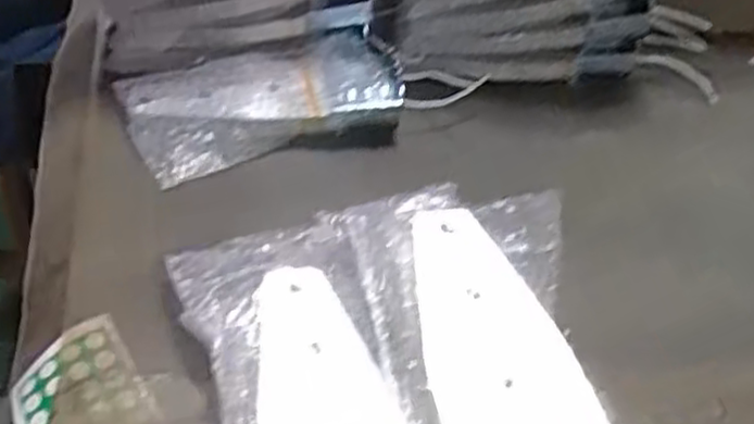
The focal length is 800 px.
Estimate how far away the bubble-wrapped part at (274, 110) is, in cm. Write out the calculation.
Edges: (130, 139), (394, 69)
Real span ≈ 18.1 cm
Span in pixels = √((394 - 130)² + (139 - 69)²) = 273 px
Distance = focal length · real span / span in pixels = 800 · 18.1 / 273 = 53.0 cm
